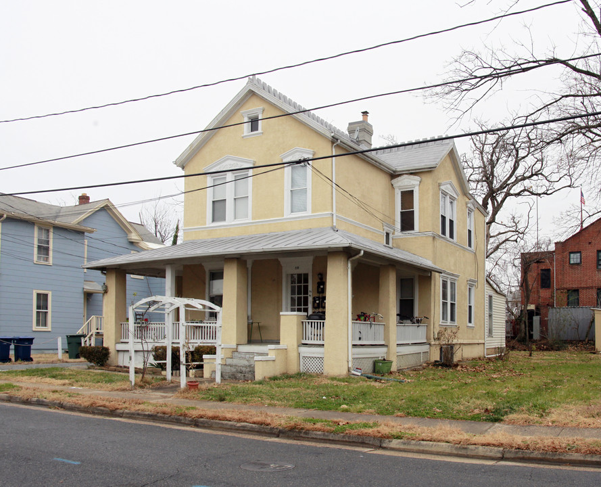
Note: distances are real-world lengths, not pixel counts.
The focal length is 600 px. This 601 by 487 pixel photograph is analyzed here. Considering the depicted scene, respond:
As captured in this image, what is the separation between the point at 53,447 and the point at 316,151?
1301cm

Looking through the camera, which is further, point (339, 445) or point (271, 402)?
point (271, 402)

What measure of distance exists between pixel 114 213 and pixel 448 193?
19062mm

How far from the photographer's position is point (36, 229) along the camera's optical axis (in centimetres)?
2908

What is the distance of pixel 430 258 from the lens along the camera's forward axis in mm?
21953

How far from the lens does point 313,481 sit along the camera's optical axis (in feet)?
22.0

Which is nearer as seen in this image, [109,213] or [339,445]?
[339,445]

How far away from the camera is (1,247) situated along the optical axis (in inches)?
1084

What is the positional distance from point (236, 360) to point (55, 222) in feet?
53.6

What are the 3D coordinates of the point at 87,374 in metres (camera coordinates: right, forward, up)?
(-6.30, 17.81, -3.87)

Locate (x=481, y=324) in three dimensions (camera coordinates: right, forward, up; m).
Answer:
(8.30, 27.67, -3.72)

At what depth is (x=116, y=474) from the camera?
6906mm

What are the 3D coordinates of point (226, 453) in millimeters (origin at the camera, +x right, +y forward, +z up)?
(-1015, 8211, -2865)

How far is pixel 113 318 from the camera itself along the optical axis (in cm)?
2103

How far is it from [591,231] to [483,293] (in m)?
22.4

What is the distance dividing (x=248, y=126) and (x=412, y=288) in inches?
325

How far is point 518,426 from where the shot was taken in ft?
31.7

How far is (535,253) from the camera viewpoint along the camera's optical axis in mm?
43031

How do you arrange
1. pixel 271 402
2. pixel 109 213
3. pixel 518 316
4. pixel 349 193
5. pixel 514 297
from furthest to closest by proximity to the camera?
1. pixel 514 297
2. pixel 518 316
3. pixel 109 213
4. pixel 349 193
5. pixel 271 402

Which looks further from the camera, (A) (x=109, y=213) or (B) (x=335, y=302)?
(A) (x=109, y=213)

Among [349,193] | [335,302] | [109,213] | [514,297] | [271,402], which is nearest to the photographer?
[271,402]

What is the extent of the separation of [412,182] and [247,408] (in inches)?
520

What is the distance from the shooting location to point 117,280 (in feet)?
69.7
